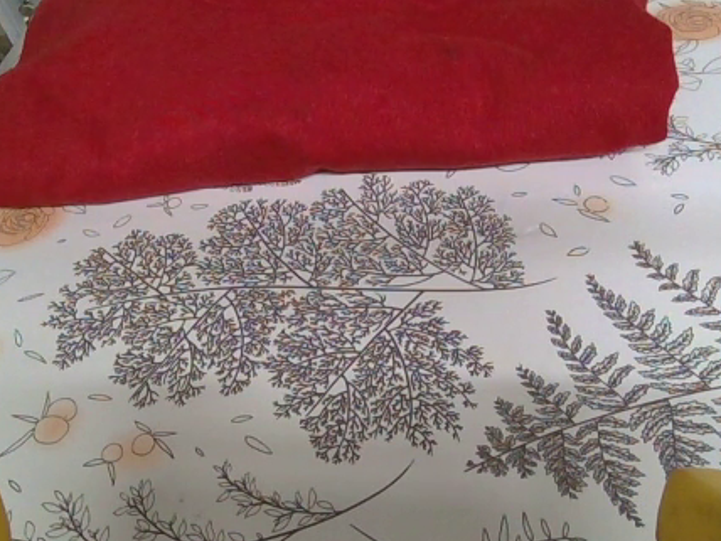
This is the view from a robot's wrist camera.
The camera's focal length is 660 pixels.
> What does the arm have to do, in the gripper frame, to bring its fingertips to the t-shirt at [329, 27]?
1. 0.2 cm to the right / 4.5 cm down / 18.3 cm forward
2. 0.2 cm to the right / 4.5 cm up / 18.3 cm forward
2.
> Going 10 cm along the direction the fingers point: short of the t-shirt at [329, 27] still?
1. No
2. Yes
2.
